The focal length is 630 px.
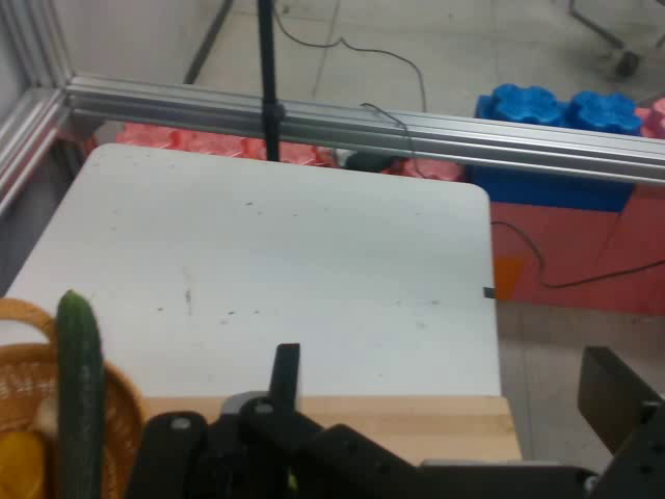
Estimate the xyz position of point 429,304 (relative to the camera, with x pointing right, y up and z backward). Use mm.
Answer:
(115, -66, -751)

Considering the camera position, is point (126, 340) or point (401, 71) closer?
point (126, 340)

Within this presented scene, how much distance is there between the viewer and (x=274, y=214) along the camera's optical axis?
838mm

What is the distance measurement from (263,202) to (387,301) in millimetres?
227

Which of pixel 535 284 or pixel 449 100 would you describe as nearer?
pixel 535 284

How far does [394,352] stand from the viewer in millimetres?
704

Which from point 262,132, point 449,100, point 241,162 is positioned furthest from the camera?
point 449,100

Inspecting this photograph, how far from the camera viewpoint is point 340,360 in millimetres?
696

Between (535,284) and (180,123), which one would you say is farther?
(535,284)

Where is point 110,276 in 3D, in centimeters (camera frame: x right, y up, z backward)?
(-26.7, -3.3, -75.9)

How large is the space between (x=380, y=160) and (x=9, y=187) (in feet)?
1.894

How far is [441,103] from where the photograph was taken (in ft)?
7.931

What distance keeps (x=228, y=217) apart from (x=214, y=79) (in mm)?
1801

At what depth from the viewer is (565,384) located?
64.20 inches

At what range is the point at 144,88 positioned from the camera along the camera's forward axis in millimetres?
1024

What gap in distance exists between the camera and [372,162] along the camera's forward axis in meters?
1.091

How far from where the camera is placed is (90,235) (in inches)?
31.45

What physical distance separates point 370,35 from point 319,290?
2197 millimetres

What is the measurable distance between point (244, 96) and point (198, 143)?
0.238m

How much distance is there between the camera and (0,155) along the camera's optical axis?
90.7 centimetres

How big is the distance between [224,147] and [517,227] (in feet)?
2.467

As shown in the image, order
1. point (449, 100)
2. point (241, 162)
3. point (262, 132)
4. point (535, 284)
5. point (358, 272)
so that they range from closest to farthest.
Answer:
1. point (358, 272)
2. point (241, 162)
3. point (262, 132)
4. point (535, 284)
5. point (449, 100)

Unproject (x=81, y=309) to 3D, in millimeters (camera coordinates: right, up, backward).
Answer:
(-225, -54, -568)
